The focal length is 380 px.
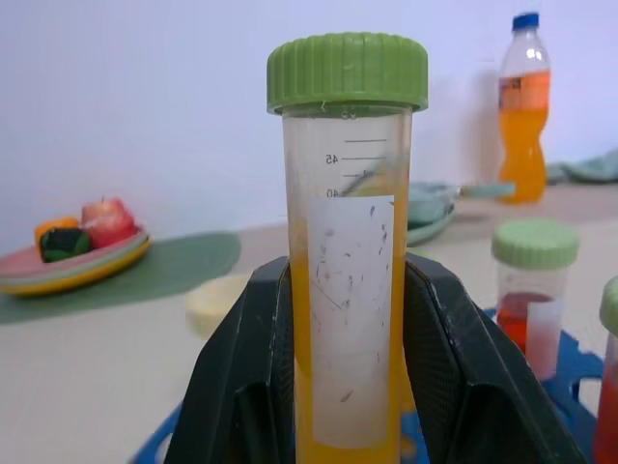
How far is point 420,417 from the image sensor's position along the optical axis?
0.08 m

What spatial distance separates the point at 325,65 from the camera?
6.9 cm

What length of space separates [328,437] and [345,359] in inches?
0.85

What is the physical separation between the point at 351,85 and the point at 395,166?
19 millimetres

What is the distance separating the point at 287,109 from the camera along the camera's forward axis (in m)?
0.08

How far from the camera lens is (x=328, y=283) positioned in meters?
0.08

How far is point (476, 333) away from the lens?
6.4 centimetres

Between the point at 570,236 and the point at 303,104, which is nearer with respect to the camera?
the point at 303,104

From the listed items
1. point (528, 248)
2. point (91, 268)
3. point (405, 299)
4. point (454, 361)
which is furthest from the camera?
point (91, 268)

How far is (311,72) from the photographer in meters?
0.07

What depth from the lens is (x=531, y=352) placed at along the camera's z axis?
0.593ft

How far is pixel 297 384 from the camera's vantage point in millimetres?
92

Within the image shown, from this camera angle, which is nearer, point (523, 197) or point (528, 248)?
point (528, 248)

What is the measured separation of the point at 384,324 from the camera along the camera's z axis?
0.08 metres

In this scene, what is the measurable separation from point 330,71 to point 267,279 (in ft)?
0.14

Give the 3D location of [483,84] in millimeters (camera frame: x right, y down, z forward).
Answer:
(260, -222, 565)

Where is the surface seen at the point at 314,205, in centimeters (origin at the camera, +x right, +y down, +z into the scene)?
(0.1, -0.6, 8.0)

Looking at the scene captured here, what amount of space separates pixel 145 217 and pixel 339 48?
0.61 meters

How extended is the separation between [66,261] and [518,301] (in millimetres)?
500

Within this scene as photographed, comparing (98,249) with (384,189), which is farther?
(98,249)

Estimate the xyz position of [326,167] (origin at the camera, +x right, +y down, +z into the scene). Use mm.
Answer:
(3, -13, 77)

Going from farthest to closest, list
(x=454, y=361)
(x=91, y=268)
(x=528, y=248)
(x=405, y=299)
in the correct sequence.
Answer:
(x=91, y=268), (x=528, y=248), (x=405, y=299), (x=454, y=361)
